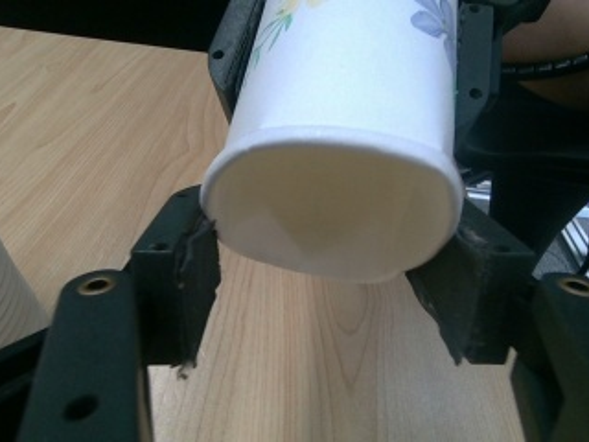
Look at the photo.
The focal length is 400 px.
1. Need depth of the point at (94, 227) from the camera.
24.9 cm
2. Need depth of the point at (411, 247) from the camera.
8.8 cm
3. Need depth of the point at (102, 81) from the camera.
38.1 cm
